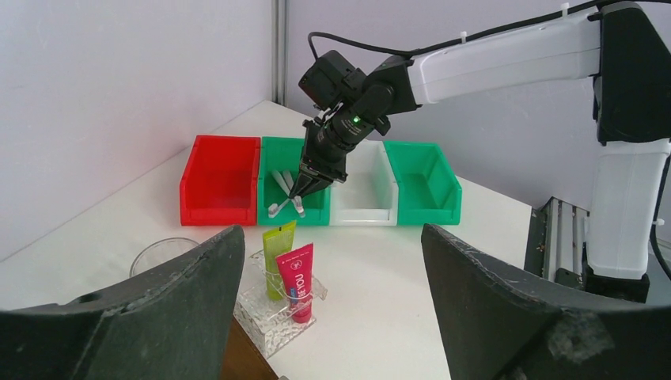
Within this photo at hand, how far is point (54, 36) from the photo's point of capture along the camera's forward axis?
43.7cm

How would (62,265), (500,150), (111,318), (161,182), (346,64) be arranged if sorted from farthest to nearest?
(500,150), (161,182), (62,265), (346,64), (111,318)

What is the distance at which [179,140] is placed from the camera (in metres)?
0.702

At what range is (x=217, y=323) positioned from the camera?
4.52 inches

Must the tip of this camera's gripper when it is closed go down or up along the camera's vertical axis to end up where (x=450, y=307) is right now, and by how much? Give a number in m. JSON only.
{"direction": "down", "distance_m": 0.021}

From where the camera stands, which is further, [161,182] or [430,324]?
[161,182]

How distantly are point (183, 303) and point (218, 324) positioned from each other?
0.030 m

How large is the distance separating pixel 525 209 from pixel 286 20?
696 millimetres

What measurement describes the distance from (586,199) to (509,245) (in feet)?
0.818

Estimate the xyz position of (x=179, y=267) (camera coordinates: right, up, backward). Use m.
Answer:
(-0.045, -0.022, -0.096)

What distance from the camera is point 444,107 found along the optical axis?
760mm

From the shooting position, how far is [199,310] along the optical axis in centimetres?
9.9

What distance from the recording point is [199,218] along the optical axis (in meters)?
0.551

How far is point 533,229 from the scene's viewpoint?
0.687m

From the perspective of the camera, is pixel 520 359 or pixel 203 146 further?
pixel 203 146

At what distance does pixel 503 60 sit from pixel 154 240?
0.555m

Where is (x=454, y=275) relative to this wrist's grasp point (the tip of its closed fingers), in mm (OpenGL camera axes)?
(39, -9, 41)

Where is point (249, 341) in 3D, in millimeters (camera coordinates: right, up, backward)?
(-111, -190, -427)

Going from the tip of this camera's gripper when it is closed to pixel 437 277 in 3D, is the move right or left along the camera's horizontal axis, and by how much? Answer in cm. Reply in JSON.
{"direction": "right", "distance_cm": 3.9}

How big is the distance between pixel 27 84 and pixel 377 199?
55.5 cm

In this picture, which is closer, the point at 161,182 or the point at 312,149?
the point at 312,149

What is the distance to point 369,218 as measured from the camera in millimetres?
597

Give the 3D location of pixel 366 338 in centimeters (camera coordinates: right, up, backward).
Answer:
(4.1, -20.7, -47.6)

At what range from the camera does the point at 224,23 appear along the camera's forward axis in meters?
0.682

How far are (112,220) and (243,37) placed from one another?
46.1 cm

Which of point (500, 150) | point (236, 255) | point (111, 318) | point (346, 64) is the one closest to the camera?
point (111, 318)

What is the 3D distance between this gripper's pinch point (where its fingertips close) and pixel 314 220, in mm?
436
